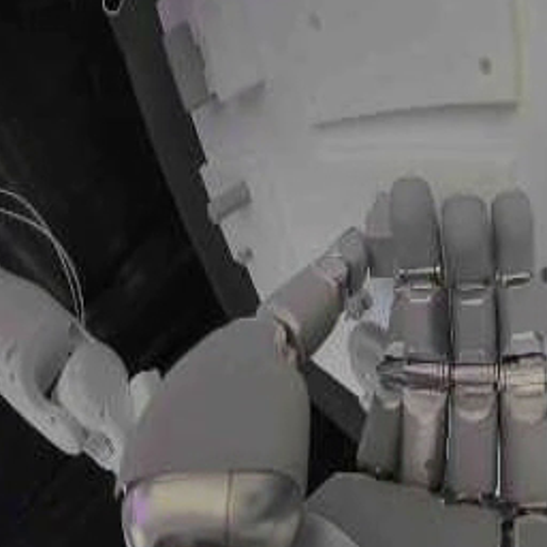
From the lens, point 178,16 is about 23.7cm away.
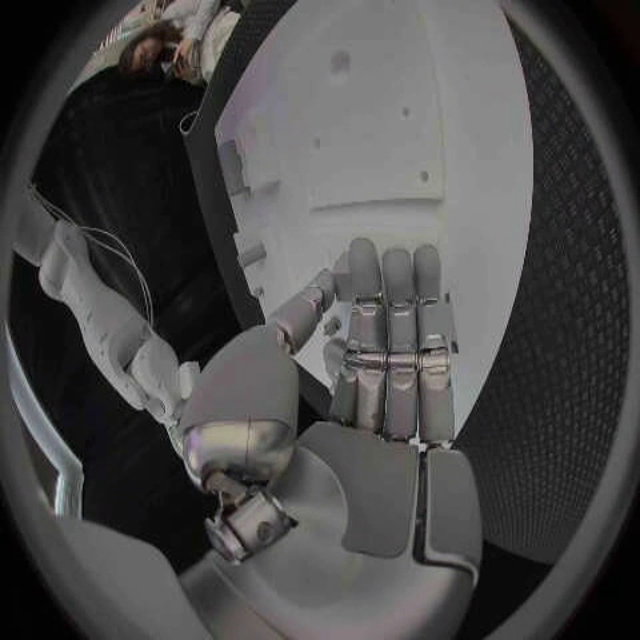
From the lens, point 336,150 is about 10.7cm away.
